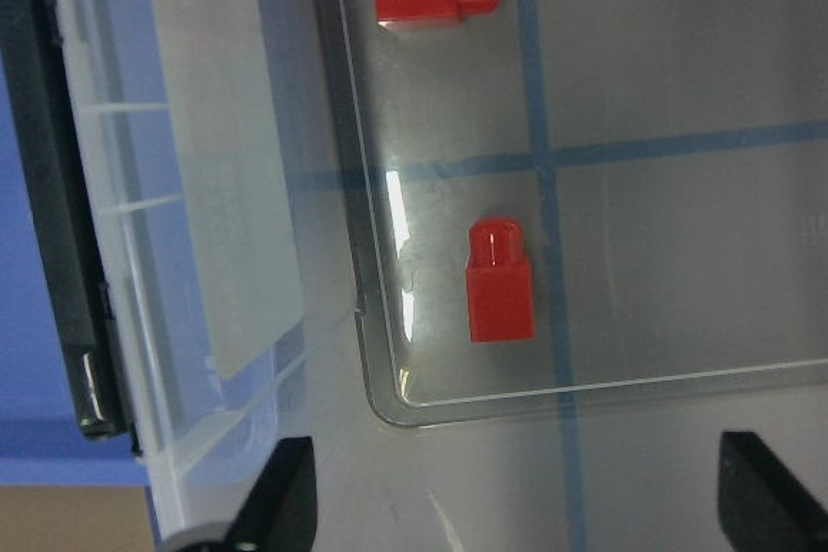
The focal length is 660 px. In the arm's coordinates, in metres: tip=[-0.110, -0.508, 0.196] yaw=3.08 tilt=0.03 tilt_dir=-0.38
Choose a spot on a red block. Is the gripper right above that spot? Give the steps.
Red block: pixel (501, 301)
Spot straight below the gripper: (499, 297)
Error right in the image: about 0.001 m
Error up in the image: about -0.001 m
Image right, in the arm's axes = (cos(yaw), sin(yaw)) = (cos(3.08), sin(3.08)) = (-0.998, 0.062)
Image up, in the arm's axes = (-sin(yaw), cos(yaw)) = (-0.062, -0.998)
Move = error right * image right + error up * image up = 0.001 * (-0.998, 0.062) + (-0.001) * (-0.062, -0.998) = (-0.001, 0.001) m
Goal = tip + move = (-0.110, -0.508) + (-0.001, 0.001) = (-0.111, -0.507) m
Length of the move = sqrt((-0.001)^2 + 0.001^2) = 0.001 m
Lined up (within 0.02 m)? 0.001 < 0.02, so yes
